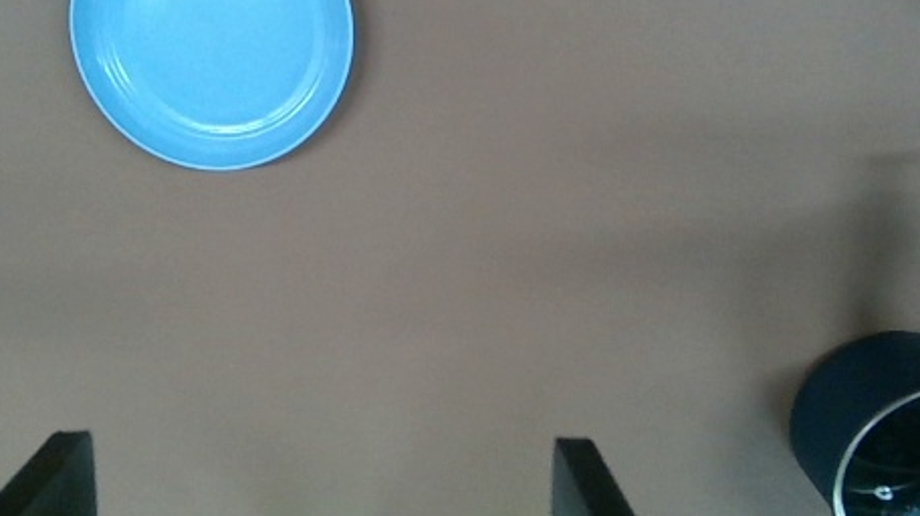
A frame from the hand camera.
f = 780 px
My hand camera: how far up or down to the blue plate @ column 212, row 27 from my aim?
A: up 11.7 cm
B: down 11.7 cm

A

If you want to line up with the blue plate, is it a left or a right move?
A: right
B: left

B

